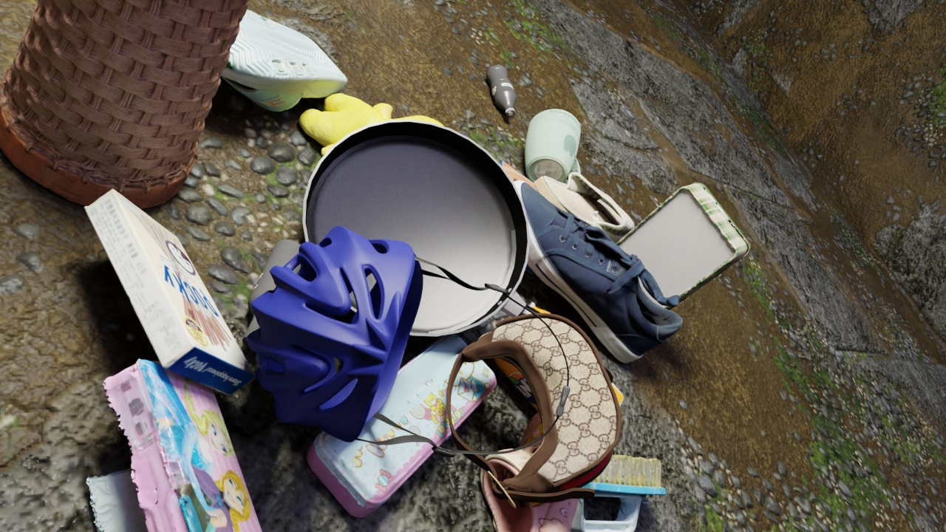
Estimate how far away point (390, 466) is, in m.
0.58
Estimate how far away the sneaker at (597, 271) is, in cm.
82.9
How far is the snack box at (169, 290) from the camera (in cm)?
48.5
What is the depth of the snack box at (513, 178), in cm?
90.8
